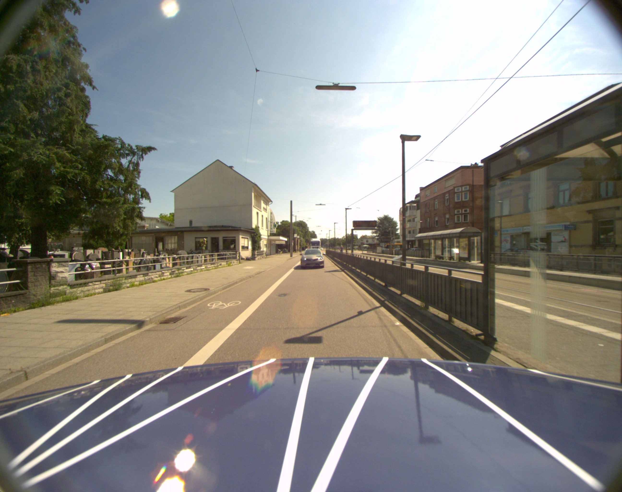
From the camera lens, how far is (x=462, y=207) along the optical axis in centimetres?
3484

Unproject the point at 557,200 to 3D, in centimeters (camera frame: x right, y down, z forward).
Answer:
(2401, -464, 2140)

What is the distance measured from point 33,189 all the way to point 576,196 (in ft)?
116

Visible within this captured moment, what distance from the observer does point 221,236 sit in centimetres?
2509

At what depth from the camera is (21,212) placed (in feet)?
26.3

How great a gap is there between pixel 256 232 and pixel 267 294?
22160mm

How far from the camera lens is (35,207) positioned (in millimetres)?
8169

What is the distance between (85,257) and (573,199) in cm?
3745

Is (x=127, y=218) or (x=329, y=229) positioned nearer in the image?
(x=127, y=218)

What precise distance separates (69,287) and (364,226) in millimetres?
13936

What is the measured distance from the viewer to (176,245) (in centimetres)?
2535

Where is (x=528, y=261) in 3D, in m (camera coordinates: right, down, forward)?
(13.83, 0.84, 13.96)

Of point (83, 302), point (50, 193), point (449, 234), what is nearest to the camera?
point (83, 302)

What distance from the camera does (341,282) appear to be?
9914mm

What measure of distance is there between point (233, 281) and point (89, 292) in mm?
4991

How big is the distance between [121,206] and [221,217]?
68.9 feet

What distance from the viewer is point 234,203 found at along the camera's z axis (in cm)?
3040

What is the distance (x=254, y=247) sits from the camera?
29.5 meters

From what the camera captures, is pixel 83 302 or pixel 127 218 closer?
pixel 83 302

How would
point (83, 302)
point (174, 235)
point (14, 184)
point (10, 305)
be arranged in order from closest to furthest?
1. point (10, 305)
2. point (83, 302)
3. point (14, 184)
4. point (174, 235)

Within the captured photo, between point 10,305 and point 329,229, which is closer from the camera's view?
point 10,305

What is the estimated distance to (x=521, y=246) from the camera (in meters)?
25.7

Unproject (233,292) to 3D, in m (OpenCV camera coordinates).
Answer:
(-3.05, 1.70, 8.48)
